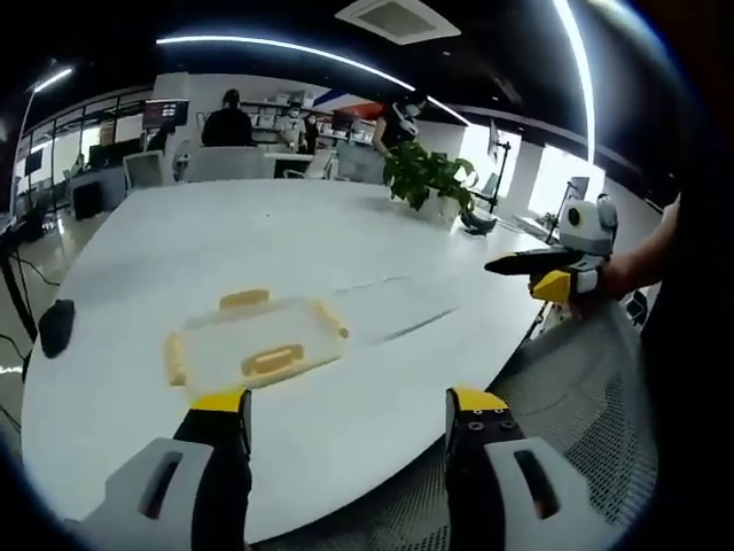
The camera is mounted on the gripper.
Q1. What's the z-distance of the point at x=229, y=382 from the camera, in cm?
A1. About 18.8 cm.

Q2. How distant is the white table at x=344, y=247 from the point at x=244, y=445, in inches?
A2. About 17.9 in.

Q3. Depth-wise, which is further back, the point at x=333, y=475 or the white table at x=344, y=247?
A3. The white table at x=344, y=247.

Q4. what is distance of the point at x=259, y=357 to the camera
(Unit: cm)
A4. About 19.0 cm.

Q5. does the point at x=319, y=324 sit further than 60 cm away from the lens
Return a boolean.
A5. False

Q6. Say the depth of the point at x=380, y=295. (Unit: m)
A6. About 0.372 m.

